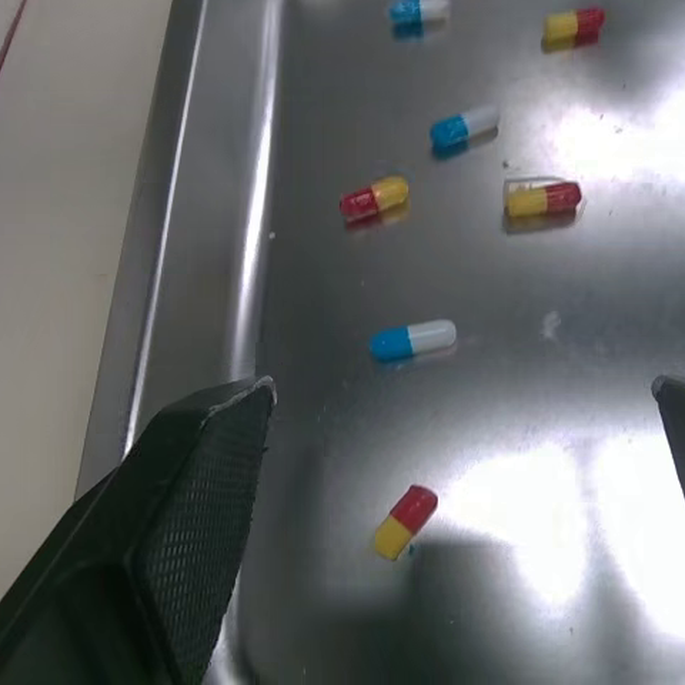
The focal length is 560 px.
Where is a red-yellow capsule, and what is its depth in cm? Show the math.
Position in the image: (403, 523)
Edge pixels: (380, 554), (428, 489)
Size in pixels = √((428 - 380)² + (554 - 489)²) = 81 px
True size ≈ 1.8 cm
Distance = focal length × true size / size in pixels = 560 × 1.8 / 81 = 12.4 cm
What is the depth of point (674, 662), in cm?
11.3
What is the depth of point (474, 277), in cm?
15.3
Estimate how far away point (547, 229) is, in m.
0.16
